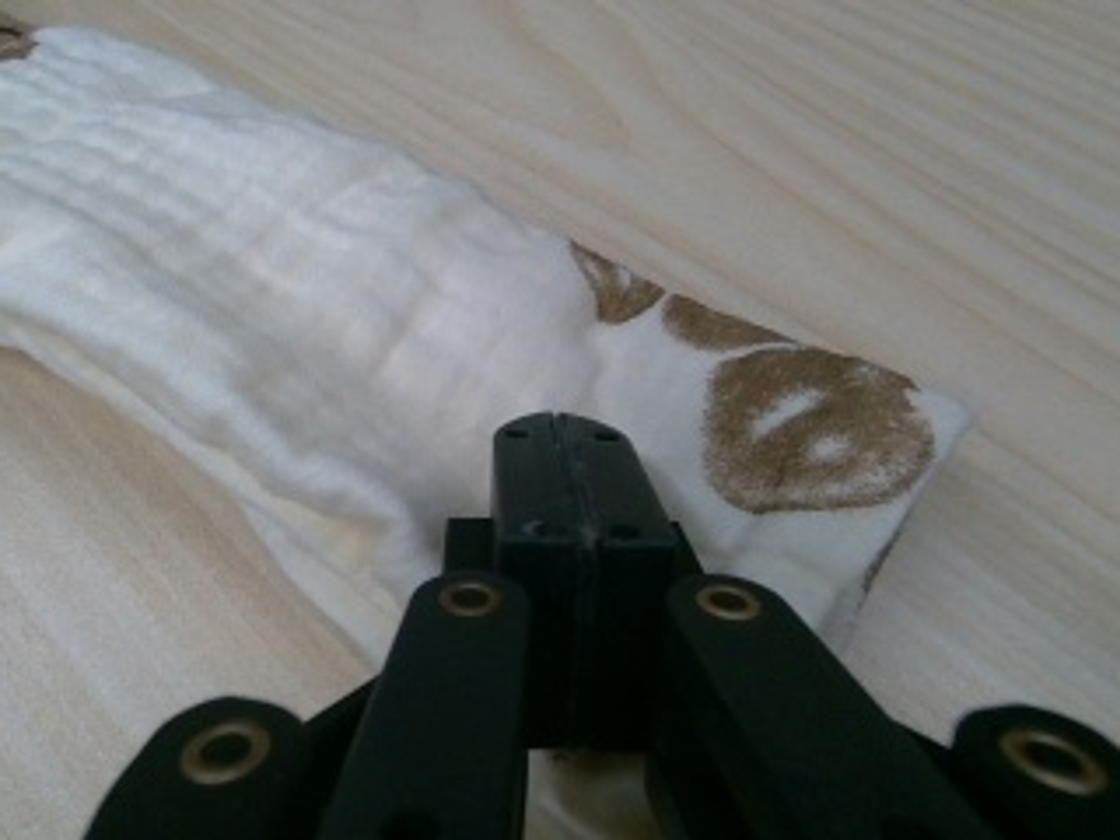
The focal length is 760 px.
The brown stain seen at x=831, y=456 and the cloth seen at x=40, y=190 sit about 0.135 m from each other.
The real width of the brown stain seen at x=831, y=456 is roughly 0.027 m.
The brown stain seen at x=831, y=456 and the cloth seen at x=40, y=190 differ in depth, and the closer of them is the brown stain.
